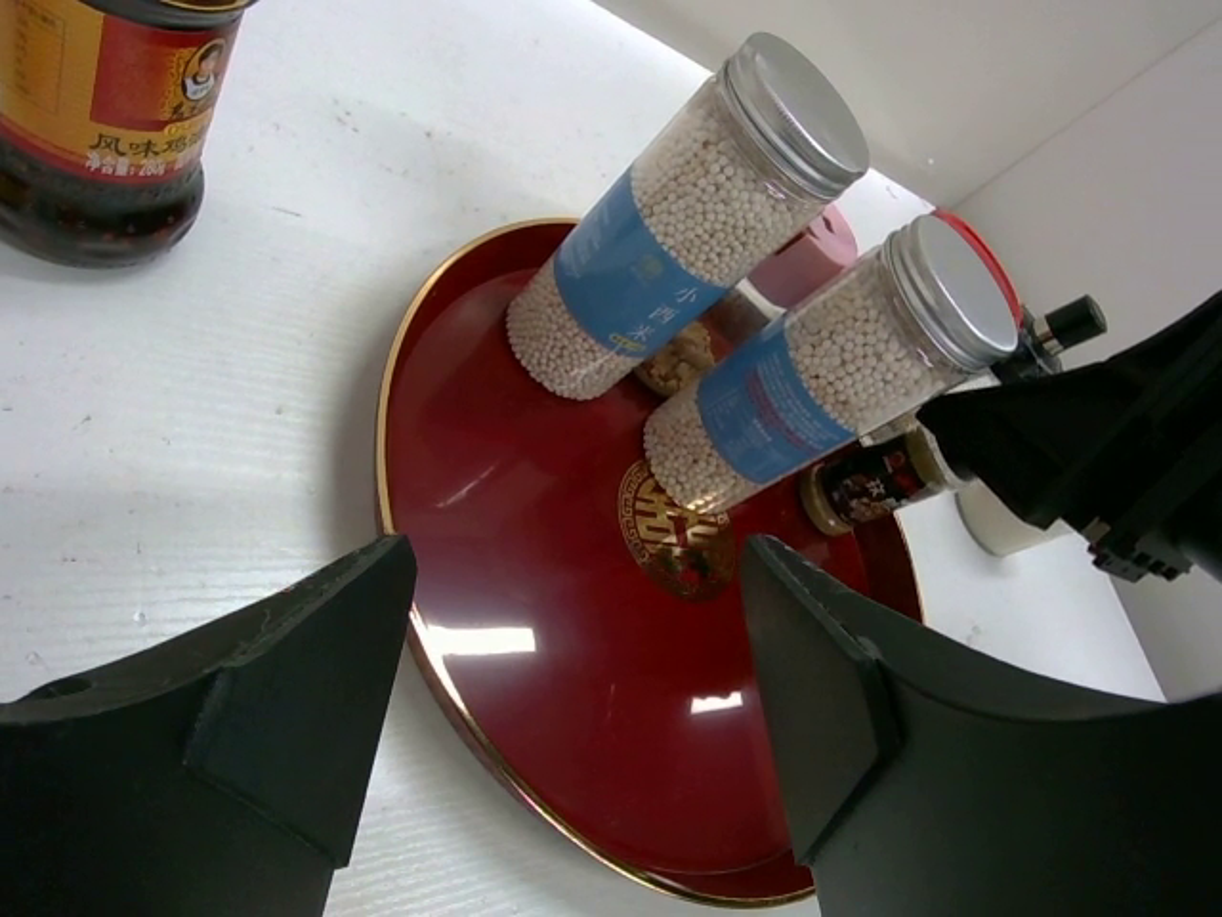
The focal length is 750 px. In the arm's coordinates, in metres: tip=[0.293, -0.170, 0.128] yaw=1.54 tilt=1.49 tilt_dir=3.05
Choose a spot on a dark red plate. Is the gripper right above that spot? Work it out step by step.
Dark red plate: pixel (579, 635)
Spot straight below the gripper: (358, 692)
Offset right in the picture: about 0.079 m
Offset up in the picture: about 0.036 m
Picture right, in the arm's axes = (cos(yaw), sin(yaw)) = (cos(1.54), sin(1.54)) = (0.031, 1.000)
Picture up, in the arm's axes = (-sin(yaw), cos(yaw)) = (-1.000, 0.031)
Move = offset right * picture right + offset up * picture up = 0.079 * (0.031, 1.000) + 0.036 * (-1.000, 0.031) = (-0.034, 0.080) m
Goal = tip + move = (0.293, -0.170) + (-0.034, 0.080) = (0.259, -0.090) m
Length of the move = sqrt((-0.034)^2 + 0.080^2) = 0.087 m
Lined up (within 0.02 m)? 0.087 >= 0.02, so no
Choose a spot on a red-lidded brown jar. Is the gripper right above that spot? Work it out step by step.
Red-lidded brown jar: pixel (107, 81)
Spot straight below the gripper: (358, 692)
Offset right in the picture: about -0.113 m
Offset up in the picture: about 0.108 m
Picture right, in the arm's axes = (cos(yaw), sin(yaw)) = (cos(1.54), sin(1.54)) = (0.031, 1.000)
Picture up, in the arm's axes = (-sin(yaw), cos(yaw)) = (-1.000, 0.031)
Move = offset right * picture right + offset up * picture up = -0.113 * (0.031, 1.000) + 0.108 * (-1.000, 0.031) = (-0.112, -0.110) m
Goal = tip + move = (0.293, -0.170) + (-0.112, -0.110) = (0.181, -0.280) m
Length of the move = sqrt((-0.112)^2 + (-0.110)^2) = 0.157 m
Lined up (within 0.02 m)? 0.157 >= 0.02, so no
